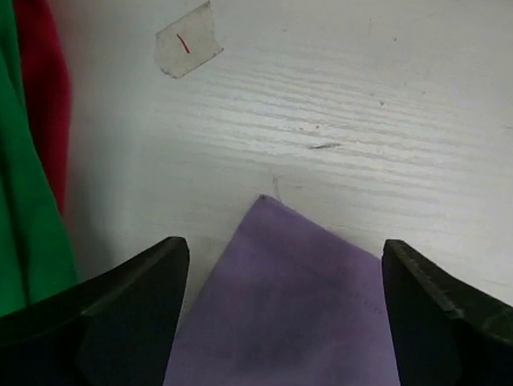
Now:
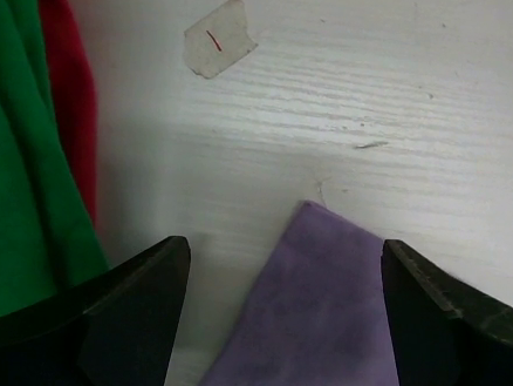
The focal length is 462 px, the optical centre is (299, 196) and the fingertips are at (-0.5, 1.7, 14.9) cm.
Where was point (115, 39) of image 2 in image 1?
[90, 37]
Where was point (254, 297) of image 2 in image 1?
[210, 284]
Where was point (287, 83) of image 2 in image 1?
[249, 86]
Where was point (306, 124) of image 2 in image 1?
[265, 124]
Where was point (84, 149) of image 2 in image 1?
[55, 140]
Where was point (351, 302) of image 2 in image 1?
[301, 291]
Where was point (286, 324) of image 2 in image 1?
[238, 310]
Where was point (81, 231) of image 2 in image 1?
[46, 218]
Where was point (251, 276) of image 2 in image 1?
[208, 264]
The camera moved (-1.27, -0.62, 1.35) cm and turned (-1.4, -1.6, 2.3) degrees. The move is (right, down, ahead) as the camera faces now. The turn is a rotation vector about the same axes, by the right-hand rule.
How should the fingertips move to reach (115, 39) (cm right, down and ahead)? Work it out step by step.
In image 1: (90, 37)
Lens distortion: small
With the camera's turn undone = (90, 37) rotated by (1.4, 1.6, -2.3) degrees = (97, 35)
Shift in x = 97 − 115 = -18 px
Pixels from centre = 97 − 299 = -202 px
Depth = (focal length × move right − pixels from centre × move ahead) / shift = (462 × (-1.27) − (-202) × 1.35) / (-18) = (-586.74 − (-272.7)) / (-18) = -314.04 / (-18) = 17.4 cm
Right of the camera = (x − centre x) × depth / focal length = (115 − 299) × 17.4 / 462 = -6.9 cm
Down from the camera = (y − centre y) × depth / focal length = (39 − 196) × 17.4 / 462 = -5.9 cm
Offset = (right, down, depth) − fingertips = (-6.9, -5.9, 17.4) − (-0.5, 1.7, 14.9) = (-6.4, -7.6, 2.5) cm
Would closing now pinch that exact spot? no
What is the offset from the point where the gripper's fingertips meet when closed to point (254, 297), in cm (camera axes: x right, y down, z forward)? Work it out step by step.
In image 1: (210, 284)
Lens distortion: small
With the camera's turn undone = (210, 284) rotated by (1.4, 1.6, -2.3) degrees = (227, 275)
Shift in x = 227 − 254 = -27 px
Pixels from centre = 227 − 299 = -72 px
Depth = (focal length × move right − pixels from centre × move ahead) / shift = (462 × (-1.27) − (-72) × 1.35) / (-27) = (-586.74 − (-97.2)) / (-27) = -489.54 / (-27) = 18.1 cm
Right of the camera = (x − centre x) × depth / focal length = (254 − 299) × 18.1 / 462 = -1.8 cm
Down from the camera = (y − centre y) × depth / focal length = (297 − 196) × 18.1 / 462 = 4.0 cm
Offset = (right, down, depth) − fingertips = (-1.8, 4.0, 18.1) − (-0.5, 1.7, 14.9) = (-1.3, 2.3, 3.2) cm
Would closing now pinch that exact spot? no
